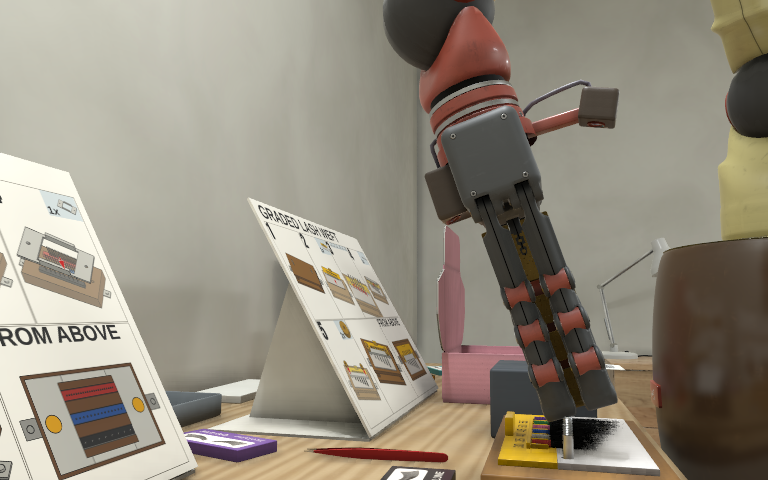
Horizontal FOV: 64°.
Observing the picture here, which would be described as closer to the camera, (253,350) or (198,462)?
(198,462)

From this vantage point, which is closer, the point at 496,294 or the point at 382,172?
the point at 382,172

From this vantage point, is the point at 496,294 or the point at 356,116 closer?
the point at 356,116

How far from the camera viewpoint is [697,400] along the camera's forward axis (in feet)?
2.203

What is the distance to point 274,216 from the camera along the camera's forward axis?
754 millimetres

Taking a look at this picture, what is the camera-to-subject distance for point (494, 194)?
0.383 meters

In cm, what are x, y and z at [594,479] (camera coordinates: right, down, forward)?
(11.7, 13.3, 34.0)

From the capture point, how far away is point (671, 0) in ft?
8.571

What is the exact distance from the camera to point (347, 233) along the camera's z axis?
70.64 inches

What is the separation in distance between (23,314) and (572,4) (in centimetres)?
276.0

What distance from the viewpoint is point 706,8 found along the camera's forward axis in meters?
2.573

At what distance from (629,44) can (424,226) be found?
1181 millimetres

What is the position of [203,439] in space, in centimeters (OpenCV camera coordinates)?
(-17.5, 19.4, 59.4)

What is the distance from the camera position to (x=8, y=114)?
25.98 inches

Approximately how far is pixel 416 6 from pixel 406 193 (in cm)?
217.1

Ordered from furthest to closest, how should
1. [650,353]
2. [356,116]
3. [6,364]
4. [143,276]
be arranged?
[650,353] > [356,116] > [143,276] > [6,364]

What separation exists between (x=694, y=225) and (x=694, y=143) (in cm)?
34.2

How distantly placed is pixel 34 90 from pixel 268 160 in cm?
61.1

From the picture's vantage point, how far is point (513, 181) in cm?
38.0

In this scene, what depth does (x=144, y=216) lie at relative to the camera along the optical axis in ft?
2.892

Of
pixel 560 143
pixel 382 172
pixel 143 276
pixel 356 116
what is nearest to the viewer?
pixel 143 276

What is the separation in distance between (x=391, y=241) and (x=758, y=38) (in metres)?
1.648

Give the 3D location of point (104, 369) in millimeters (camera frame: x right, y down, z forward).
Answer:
(-218, 101, 477)
